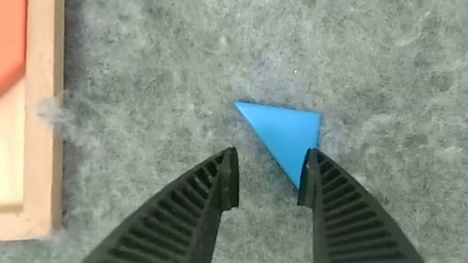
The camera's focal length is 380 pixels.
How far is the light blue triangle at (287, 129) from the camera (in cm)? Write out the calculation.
Actual size ~ 2.2 cm
Endpoints: (266, 146), (311, 112)
Apparent size = sqrt((311 - 266)**2 + (146 - 112)**2) = 56 px
Distance from the camera = focal length * actual size / apparent size = 380 * 2.2 / 56 = 14.9 cm
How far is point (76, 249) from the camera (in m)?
0.142
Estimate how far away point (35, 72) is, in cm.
13.7
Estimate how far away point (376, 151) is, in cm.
16.2
